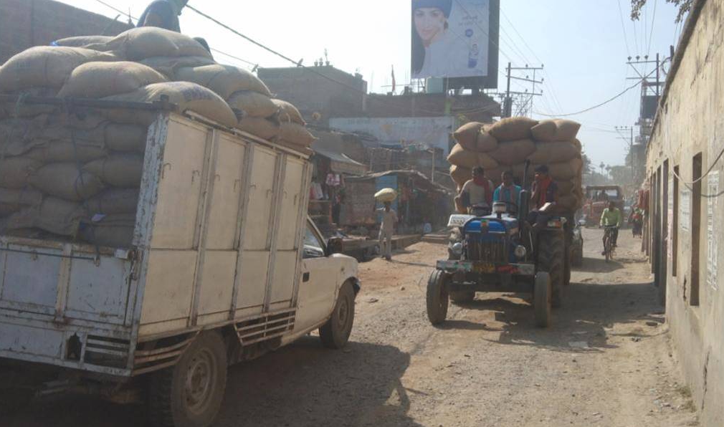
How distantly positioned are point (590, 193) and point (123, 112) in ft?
133

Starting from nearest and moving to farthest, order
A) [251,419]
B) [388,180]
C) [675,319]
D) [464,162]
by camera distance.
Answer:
[251,419] < [675,319] < [464,162] < [388,180]

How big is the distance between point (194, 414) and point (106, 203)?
1.72 metres

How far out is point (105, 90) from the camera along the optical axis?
5.04 metres

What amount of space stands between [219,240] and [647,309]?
7855 mm

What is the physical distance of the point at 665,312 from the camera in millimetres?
9685

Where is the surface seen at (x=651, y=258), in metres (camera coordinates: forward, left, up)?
(15.26, -6.62, -1.05)

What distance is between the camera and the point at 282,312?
22.1 feet

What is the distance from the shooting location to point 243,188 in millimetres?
5791

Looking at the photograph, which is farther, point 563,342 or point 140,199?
point 563,342

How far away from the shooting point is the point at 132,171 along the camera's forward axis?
486cm

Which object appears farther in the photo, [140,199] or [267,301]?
[267,301]

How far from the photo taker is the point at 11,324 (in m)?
4.71

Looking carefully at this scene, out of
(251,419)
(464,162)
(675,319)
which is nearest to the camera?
(251,419)

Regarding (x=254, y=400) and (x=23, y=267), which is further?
(x=254, y=400)

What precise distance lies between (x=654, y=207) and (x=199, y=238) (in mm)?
11507

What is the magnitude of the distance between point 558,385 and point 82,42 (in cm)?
566

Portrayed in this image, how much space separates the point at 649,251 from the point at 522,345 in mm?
10873

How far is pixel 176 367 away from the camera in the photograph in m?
5.04

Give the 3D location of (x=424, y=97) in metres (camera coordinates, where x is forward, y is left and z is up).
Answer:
(50.40, -4.64, 8.71)

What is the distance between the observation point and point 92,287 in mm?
4555

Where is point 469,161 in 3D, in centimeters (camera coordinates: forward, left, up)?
(1268, -202, 98)

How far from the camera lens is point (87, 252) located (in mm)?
4569
